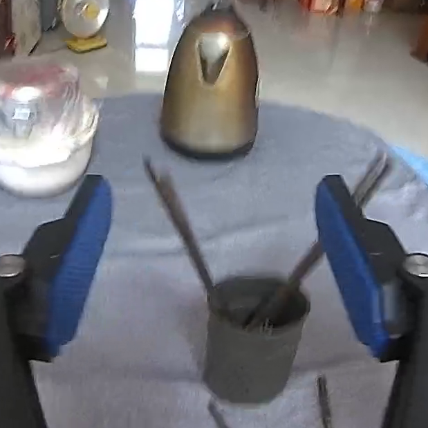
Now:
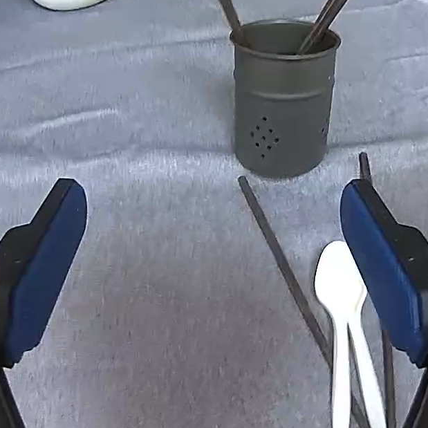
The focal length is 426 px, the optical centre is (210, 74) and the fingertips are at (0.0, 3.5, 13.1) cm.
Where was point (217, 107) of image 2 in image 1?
[184, 329]
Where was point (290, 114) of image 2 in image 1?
[259, 366]
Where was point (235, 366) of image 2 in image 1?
out of view
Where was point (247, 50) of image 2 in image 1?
[225, 319]
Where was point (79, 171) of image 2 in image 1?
[55, 390]
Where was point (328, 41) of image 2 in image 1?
[299, 304]
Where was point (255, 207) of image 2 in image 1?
out of view
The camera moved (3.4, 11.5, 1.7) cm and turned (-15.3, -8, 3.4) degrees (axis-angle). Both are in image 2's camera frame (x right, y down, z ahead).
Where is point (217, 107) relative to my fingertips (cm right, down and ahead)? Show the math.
Match in image 1: (184, 329)
Lens distortion: too large to triangulate
Depth by eye: about 39.2 cm
Right of the camera = (x - centre x) * depth / focal length = (217 - 210) * 39.2 / 426 = 0.6 cm
Down from the camera = (y - centre y) * depth / focal length = (107 - 74) * 39.2 / 426 = 3.0 cm
From the fingertips = (right, down, depth) - fingertips = (0.6, 3.0, 39.2) - (0.0, 3.5, 13.1) = (0.6, -0.5, 26.1) cm
If I closed now, would that point be between the fingertips? no
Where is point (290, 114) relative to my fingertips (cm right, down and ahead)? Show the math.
Match in image 1: (259, 366)
Lens distortion: too large to triangulate
Depth by eye: about 29.0 cm
Right of the camera = (x - centre x) * depth / focal length = (290 - 210) * 29.0 / 426 = 5.4 cm
Down from the camera = (y - centre y) * depth / focal length = (114 - 74) * 29.0 / 426 = 2.7 cm
From the fingertips = (right, down, depth) - fingertips = (5.4, 2.7, 29.0) - (0.0, 3.5, 13.1) = (5.4, -0.8, 15.9) cm
If I closed now, would that point be between the fingertips? no
